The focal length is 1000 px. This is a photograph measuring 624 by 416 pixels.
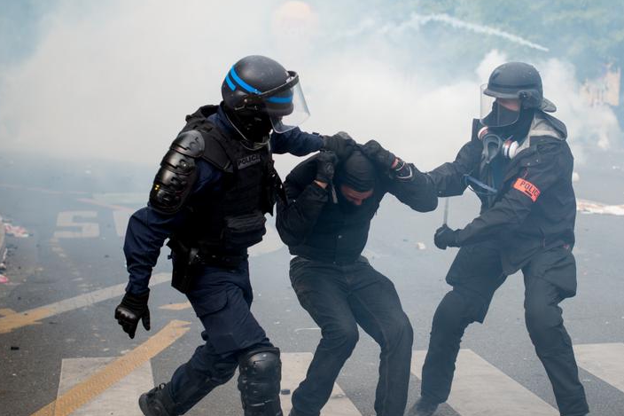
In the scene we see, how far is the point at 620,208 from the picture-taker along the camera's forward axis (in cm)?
1497

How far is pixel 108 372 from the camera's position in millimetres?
6005

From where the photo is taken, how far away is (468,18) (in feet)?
119

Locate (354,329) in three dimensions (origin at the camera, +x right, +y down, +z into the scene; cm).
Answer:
(21, 58, 476)

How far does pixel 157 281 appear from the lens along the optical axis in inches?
348

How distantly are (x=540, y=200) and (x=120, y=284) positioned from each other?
4.76 metres

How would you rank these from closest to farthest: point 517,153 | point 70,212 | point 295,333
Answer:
point 517,153 < point 295,333 < point 70,212

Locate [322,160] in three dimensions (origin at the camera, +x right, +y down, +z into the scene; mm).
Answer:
(48, -220, 4684)

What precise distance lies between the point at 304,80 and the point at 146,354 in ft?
87.2

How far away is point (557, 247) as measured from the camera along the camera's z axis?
509 cm

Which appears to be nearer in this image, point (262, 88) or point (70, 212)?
point (262, 88)

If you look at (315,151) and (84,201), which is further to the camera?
(84,201)

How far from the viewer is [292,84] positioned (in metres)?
4.39

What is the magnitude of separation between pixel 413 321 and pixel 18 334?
2.83 meters

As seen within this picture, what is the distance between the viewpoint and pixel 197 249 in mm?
4336

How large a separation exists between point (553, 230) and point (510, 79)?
825mm

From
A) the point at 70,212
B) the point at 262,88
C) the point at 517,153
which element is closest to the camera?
the point at 262,88

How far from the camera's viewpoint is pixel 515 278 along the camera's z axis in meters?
9.22

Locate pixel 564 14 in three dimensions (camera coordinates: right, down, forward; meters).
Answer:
(8.12, -6.22, 31.87)

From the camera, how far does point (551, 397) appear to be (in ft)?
18.4

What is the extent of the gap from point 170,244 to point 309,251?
34.7 inches

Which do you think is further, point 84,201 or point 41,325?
point 84,201

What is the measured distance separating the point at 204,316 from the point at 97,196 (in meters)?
11.8
